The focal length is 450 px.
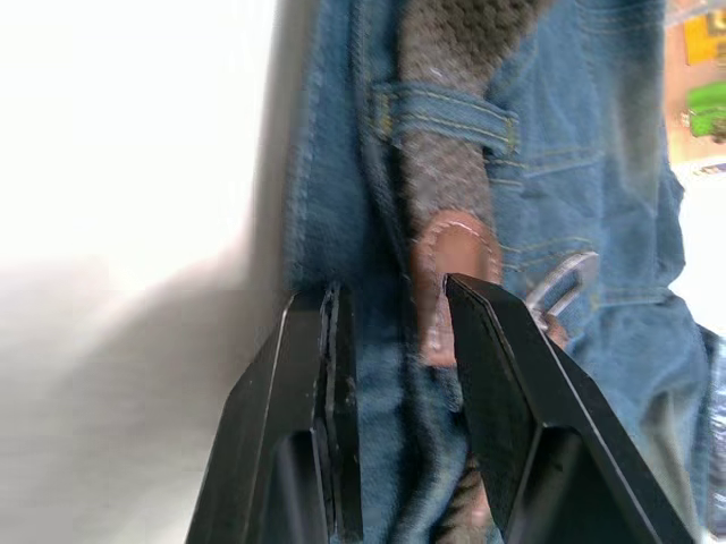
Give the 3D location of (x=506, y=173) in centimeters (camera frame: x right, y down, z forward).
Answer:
(4.4, -2.8, 13.8)

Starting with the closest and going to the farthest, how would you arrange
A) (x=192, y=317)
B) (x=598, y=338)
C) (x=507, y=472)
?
(x=507, y=472)
(x=192, y=317)
(x=598, y=338)

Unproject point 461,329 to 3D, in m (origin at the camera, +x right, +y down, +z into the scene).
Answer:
(0.019, 0.012, 0.087)

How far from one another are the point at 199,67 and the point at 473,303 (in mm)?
73

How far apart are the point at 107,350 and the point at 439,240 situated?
7.3 centimetres

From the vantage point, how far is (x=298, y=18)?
0.109 meters

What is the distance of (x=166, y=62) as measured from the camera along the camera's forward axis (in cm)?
8.8

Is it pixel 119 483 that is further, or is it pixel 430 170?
pixel 430 170

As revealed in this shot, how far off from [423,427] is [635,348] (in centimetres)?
22.6

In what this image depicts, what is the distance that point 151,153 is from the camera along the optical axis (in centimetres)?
8.7

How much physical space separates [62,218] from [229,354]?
41 millimetres

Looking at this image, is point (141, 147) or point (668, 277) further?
point (668, 277)

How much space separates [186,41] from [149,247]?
0.043 m

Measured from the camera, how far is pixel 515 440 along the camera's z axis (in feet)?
0.210

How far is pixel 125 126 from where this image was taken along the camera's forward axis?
8.5cm

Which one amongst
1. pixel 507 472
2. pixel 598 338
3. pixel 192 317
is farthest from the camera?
pixel 598 338

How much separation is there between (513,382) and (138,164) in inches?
3.05

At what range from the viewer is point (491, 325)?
0.074m

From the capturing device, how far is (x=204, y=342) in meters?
0.093

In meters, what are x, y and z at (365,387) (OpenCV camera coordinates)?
(0.000, 0.028, 0.103)

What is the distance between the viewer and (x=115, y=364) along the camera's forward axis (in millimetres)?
84

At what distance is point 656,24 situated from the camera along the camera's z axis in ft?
0.818

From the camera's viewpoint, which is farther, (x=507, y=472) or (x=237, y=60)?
(x=237, y=60)
